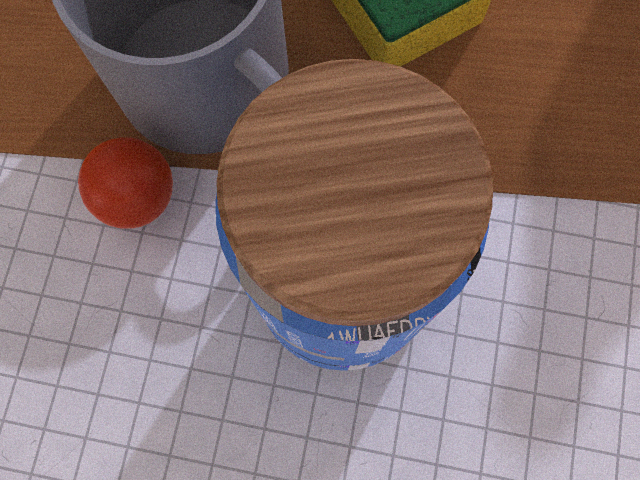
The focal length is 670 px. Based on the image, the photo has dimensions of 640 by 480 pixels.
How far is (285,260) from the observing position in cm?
17.5

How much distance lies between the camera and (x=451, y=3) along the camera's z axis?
319mm

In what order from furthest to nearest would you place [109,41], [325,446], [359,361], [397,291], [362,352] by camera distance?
[109,41]
[325,446]
[359,361]
[362,352]
[397,291]

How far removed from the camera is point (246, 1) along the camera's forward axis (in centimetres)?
35.0

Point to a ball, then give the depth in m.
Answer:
(125, 183), 0.294 m

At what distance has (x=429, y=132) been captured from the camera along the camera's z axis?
184 mm

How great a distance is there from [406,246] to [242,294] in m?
0.162

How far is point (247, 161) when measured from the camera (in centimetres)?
18.2

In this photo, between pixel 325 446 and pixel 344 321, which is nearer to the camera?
pixel 344 321

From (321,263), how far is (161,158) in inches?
6.30

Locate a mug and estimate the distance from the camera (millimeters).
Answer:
(189, 84), 272 millimeters

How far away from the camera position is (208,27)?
35.5 centimetres

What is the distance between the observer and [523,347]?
316mm

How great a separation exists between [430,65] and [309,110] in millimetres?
186

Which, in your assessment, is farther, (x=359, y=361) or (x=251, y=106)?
(x=359, y=361)

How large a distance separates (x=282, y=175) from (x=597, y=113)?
22.9 cm

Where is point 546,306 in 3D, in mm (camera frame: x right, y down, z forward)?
(109, 32, 321)

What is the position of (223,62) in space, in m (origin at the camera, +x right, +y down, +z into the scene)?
(-0.039, -0.071, 0.267)

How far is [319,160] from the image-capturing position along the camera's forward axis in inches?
7.17
